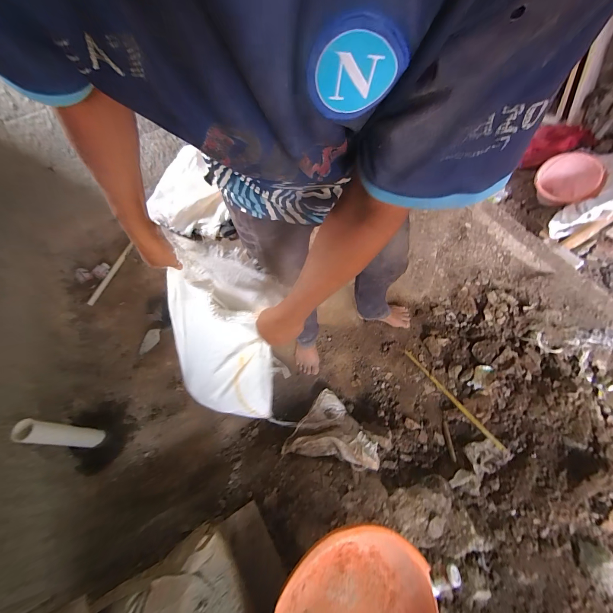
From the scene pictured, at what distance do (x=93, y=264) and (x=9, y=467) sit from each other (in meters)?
0.952

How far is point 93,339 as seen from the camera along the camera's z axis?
1.257 meters

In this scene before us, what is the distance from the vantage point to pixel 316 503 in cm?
81.0

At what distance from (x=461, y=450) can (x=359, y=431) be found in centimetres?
33.2

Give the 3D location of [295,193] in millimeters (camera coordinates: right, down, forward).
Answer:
(-20, -198, 480)

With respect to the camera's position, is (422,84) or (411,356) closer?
(422,84)

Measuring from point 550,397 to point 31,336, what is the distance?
186.5 cm

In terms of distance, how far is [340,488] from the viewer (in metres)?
0.831

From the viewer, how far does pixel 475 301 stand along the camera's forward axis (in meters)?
1.141

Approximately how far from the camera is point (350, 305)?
1260 mm

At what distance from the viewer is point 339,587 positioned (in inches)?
27.12

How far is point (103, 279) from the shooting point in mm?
1386

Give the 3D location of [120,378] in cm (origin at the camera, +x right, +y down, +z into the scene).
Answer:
(-78.1, 30.2, 115.7)

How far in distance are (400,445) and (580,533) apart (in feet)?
1.592

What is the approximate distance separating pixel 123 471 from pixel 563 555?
1.335m

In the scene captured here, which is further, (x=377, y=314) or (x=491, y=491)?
(x=377, y=314)

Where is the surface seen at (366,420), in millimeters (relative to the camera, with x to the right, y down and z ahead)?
(216, 409, 987)

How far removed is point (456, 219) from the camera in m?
1.353

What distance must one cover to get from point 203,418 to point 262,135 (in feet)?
3.414

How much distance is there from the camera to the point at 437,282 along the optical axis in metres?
1.241

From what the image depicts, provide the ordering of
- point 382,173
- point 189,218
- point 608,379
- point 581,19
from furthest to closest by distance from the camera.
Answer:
1. point 189,218
2. point 608,379
3. point 382,173
4. point 581,19

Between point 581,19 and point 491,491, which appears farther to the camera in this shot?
point 491,491

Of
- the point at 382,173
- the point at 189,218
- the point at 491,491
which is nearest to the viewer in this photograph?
the point at 382,173
